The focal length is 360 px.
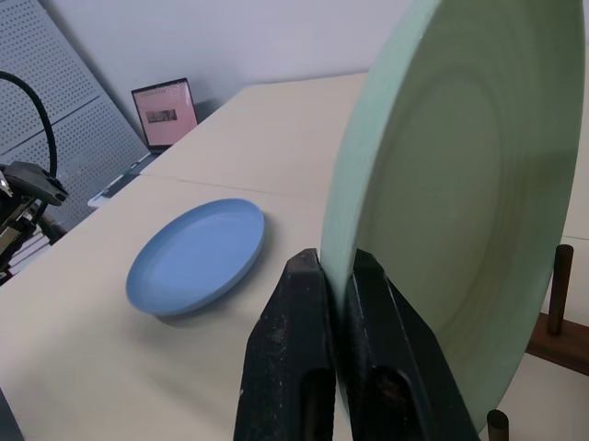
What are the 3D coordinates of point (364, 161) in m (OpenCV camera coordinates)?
(0.014, -0.011, 0.068)

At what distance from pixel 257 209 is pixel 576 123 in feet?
1.112

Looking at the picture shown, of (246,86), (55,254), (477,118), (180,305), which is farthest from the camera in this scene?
(246,86)

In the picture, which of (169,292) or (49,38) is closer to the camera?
(169,292)

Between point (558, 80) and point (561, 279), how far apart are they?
0.359 ft

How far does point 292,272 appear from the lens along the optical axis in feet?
0.244

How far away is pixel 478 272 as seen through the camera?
17.7 centimetres

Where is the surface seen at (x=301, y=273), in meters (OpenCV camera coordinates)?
(0.002, 0.011, 0.074)

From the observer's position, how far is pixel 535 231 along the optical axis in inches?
7.30

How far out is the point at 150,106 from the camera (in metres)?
1.131

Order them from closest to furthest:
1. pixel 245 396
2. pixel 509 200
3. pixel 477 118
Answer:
1. pixel 245 396
2. pixel 477 118
3. pixel 509 200

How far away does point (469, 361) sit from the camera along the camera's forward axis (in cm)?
15.9

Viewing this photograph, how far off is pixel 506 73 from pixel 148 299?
1.301 feet

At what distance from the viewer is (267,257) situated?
1.332 ft

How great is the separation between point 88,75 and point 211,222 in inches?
43.82

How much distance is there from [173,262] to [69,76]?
1123 millimetres

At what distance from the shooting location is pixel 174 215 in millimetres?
569

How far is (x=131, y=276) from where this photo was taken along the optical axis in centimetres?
45.1

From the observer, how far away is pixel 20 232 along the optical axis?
0.800ft

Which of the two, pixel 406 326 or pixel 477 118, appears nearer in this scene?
pixel 406 326

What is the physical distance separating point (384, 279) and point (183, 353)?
32.7cm

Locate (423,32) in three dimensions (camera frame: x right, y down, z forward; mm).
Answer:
(25, -35, 67)
